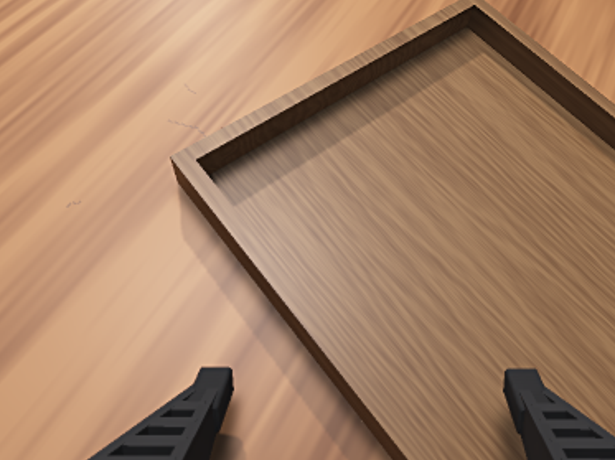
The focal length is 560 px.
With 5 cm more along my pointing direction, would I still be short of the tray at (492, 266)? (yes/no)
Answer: No.
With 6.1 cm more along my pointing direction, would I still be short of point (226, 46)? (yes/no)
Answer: Yes.
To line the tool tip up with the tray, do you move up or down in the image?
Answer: up
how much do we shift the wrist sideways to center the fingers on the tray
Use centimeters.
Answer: right: 3.8
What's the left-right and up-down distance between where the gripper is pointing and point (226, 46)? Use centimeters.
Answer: left: 5.4, up: 7.2
